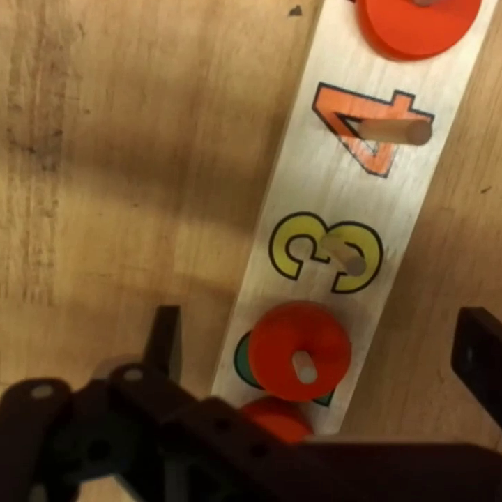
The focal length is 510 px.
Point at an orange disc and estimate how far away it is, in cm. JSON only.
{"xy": [296, 328], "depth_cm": 18.2}
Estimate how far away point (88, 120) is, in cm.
18.0
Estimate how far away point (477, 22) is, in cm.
17.1
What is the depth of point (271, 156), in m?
0.185
